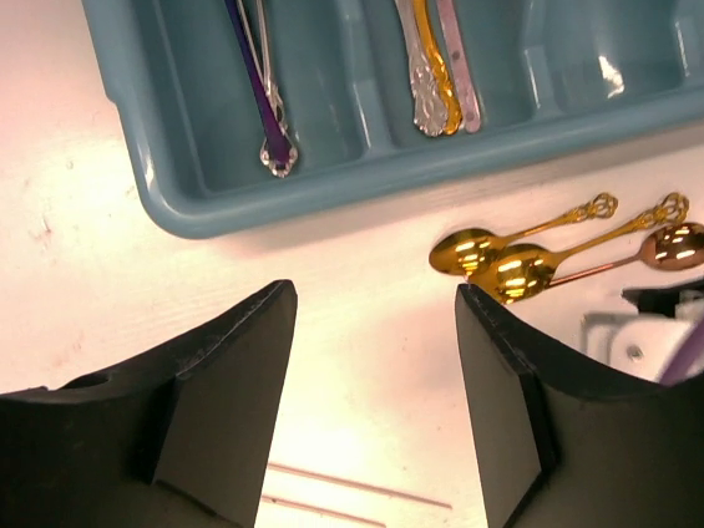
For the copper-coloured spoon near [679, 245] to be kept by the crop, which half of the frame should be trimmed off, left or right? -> left
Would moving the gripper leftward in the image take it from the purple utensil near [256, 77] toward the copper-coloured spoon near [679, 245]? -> no
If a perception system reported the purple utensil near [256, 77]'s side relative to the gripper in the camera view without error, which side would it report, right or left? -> left
